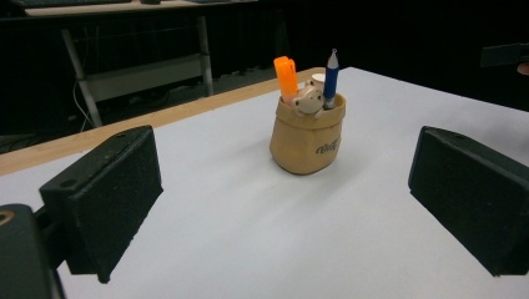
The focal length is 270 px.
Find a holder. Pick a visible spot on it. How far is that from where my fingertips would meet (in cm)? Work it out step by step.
Where the fingertips would meet: pixel (288, 154), depth ≈ 11.2 cm
Holder: pixel (306, 140), depth ≈ 28.9 cm
Ahead = object depth − fingertip depth = 28.9 − 11.2 = 17.7 cm
Right of the fingertips ≈ 3.5 cm
Down from the fingertips ≈ -1.3 cm
Straight-line distance = √(ahead² + right² + down²) = √(17.7² + 3.5² + (-1.3)²) = 18.1 cm
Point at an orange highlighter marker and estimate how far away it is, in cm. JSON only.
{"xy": [283, 64], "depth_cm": 27.2}
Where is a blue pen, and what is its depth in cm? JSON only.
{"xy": [333, 67], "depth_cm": 24.0}
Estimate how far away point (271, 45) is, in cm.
271.2
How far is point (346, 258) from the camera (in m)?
0.222
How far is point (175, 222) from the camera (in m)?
0.255
